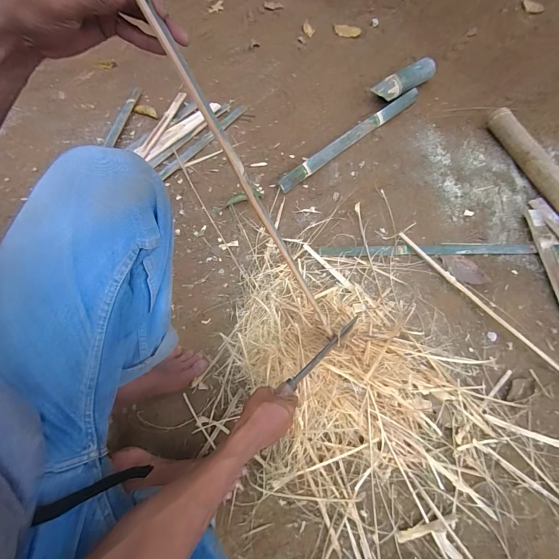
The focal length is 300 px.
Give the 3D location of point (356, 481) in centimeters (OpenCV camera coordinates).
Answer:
(14.2, 37.0, 55.6)

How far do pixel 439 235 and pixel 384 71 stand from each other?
0.751 metres

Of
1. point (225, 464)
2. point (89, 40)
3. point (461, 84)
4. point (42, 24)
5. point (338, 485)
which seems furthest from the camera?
point (461, 84)

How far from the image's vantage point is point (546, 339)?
67.6 centimetres

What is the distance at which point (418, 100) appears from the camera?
1.078 meters

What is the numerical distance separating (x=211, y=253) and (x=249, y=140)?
17.94 inches

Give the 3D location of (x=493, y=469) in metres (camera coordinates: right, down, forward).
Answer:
(0.411, 0.362, 0.566)

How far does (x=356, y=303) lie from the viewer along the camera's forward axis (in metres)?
0.701

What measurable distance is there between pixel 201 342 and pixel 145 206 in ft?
1.412

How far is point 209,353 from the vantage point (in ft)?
2.244

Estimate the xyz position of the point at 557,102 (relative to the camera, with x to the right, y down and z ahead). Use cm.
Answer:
(103.3, -65.7, 103.8)

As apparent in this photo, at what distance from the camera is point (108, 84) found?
1173 millimetres

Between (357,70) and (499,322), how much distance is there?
1.079 meters

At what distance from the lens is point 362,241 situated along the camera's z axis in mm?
800

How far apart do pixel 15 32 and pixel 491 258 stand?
3.155 ft

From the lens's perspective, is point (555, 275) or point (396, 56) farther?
point (396, 56)

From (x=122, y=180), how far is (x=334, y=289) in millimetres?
521

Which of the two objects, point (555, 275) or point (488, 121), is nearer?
point (555, 275)

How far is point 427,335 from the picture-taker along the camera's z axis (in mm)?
677

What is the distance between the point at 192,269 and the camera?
783 millimetres

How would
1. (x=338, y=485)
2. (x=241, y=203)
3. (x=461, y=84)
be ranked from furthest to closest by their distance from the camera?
(x=461, y=84)
(x=241, y=203)
(x=338, y=485)

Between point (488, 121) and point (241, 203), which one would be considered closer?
point (241, 203)

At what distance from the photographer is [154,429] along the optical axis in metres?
0.620
